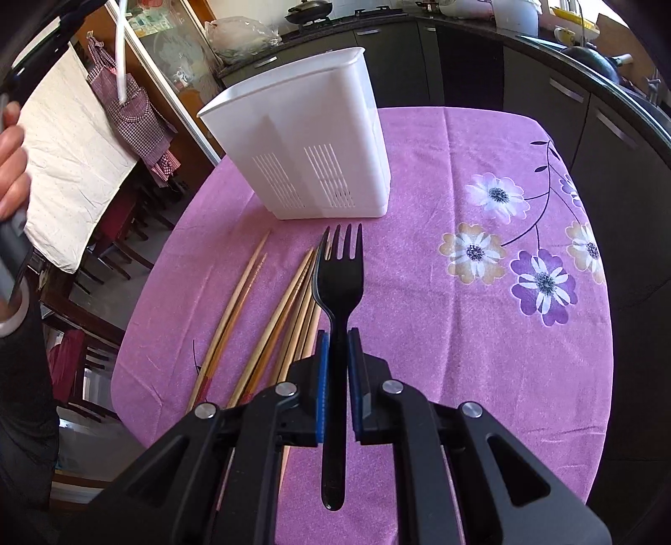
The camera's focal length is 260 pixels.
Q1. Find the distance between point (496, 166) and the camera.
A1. approximately 241 mm

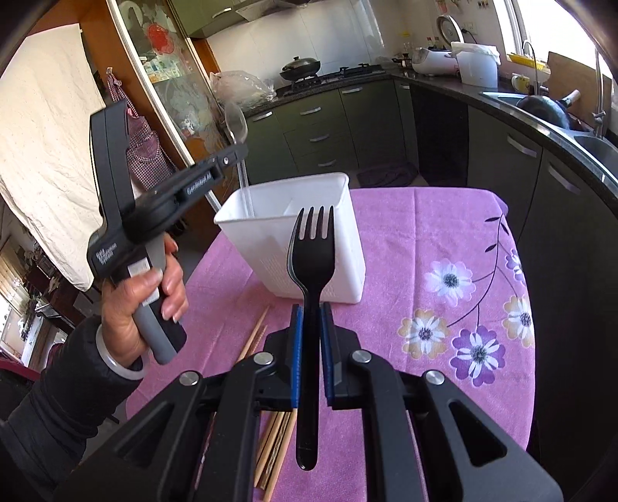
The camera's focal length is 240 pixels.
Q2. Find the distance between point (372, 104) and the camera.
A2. approximately 1380 mm

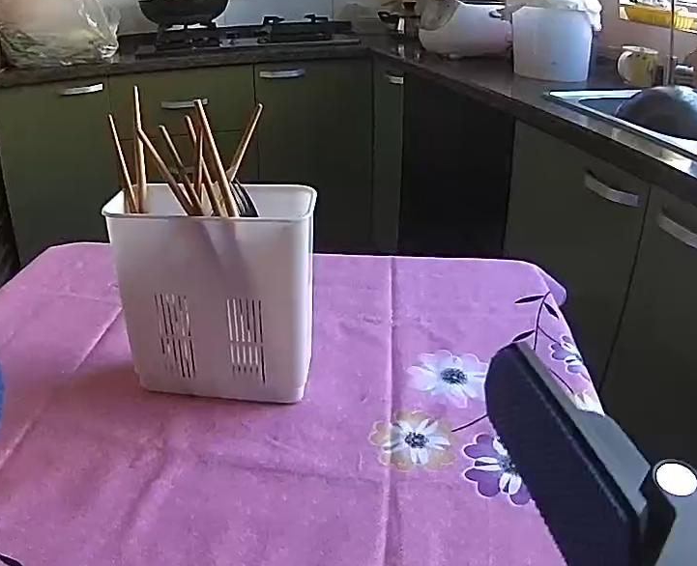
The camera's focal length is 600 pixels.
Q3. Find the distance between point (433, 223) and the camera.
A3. approximately 1633 mm

